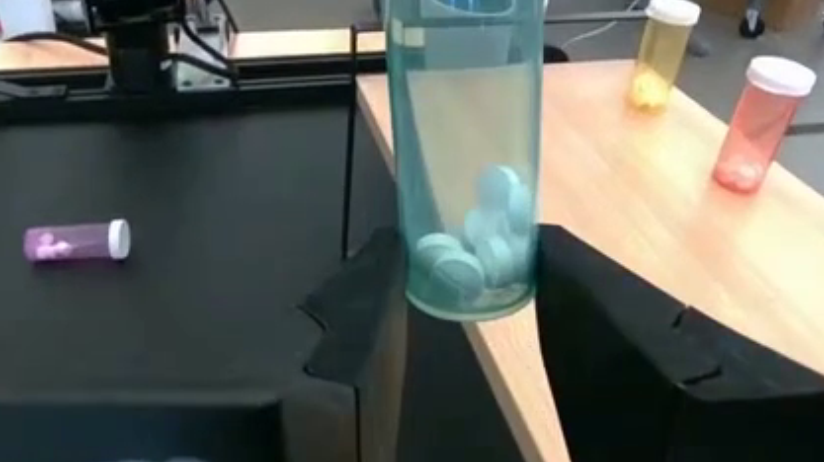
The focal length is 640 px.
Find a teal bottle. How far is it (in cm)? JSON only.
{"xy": [459, 158], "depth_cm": 9.5}
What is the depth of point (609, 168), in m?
0.317
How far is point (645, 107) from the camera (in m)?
0.373
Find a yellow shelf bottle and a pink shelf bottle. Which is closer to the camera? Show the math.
Yellow shelf bottle: pixel (666, 50), depth ≈ 35.0 cm
Pink shelf bottle: pixel (757, 123), depth ≈ 28.9 cm
Comparison: 28.9 < 35.0
Closer to the camera: pink shelf bottle
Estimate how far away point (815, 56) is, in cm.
313.6
